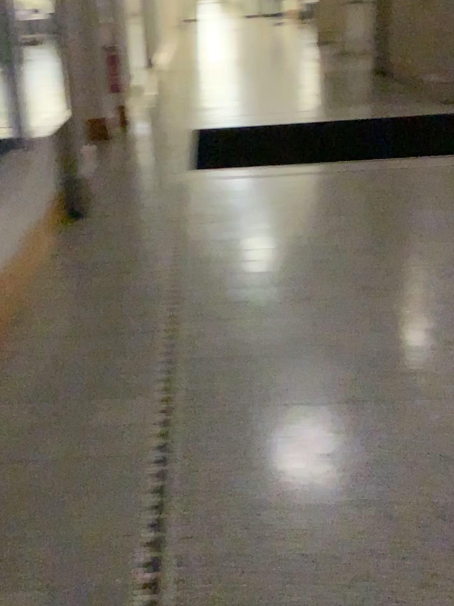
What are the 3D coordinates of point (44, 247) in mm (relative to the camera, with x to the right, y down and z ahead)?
(-1033, -313, 4807)

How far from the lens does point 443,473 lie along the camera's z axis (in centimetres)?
255

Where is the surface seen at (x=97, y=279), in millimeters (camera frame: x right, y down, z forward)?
(-649, -115, 4258)

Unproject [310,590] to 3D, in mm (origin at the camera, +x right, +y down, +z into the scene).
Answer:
(197, 677, 2089)

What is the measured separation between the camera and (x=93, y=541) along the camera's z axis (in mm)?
2289

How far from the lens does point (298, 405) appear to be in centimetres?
298

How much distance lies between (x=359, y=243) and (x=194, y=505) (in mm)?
2515

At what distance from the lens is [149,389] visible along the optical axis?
3130mm

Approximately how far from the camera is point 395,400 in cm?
298

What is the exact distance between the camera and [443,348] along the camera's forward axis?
3366 millimetres

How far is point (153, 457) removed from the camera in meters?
2.68

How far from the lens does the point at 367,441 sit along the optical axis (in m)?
2.73

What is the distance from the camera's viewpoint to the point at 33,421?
292 cm
